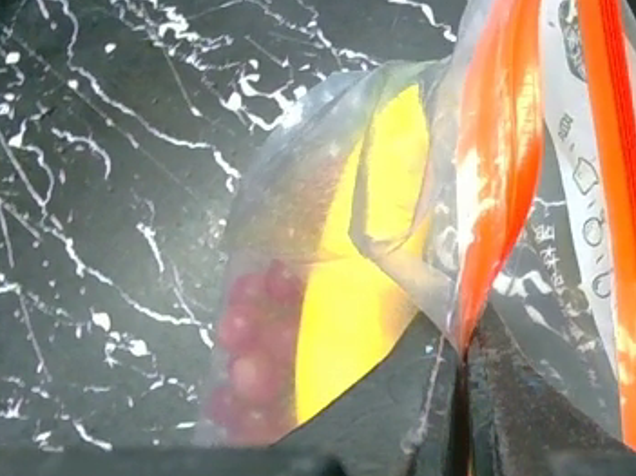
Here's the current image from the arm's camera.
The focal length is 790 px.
Which is nearer to us in this shot, the point at (51,308) or the point at (415,382)?
A: the point at (51,308)
B: the point at (415,382)
-> B: the point at (415,382)
Quick one: depth of the point at (91,131)?
A: 42 cm
B: 79 cm
-> A: 42 cm
Tell me the distance from the camera to the point at (256,176).
A: 39 cm
B: 22 cm
-> A: 39 cm
How far away from the viewer does the point at (69,277) sit?
A: 20 cm
B: 77 cm
C: 152 cm
D: 39 cm
-> D: 39 cm
Find the depth of the point at (42,428).
A: 54 cm
B: 37 cm
-> B: 37 cm
What's the camera depth reading for the point at (231,315)?
A: 37 cm
B: 18 cm
-> A: 37 cm
What is the direct line distance between the point at (91,131) and the point at (42,428)?
A: 27 cm
B: 14 cm
C: 8 cm
D: 4 cm
-> B: 14 cm
